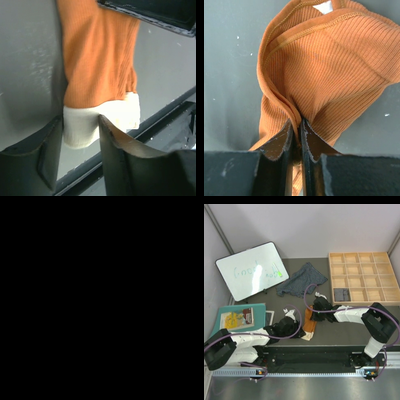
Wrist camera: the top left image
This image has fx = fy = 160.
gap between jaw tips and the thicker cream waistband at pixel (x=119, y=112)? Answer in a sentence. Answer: The thicker cream waistband at pixel (x=119, y=112) is located 1.6 in from the end effector's fingertips.
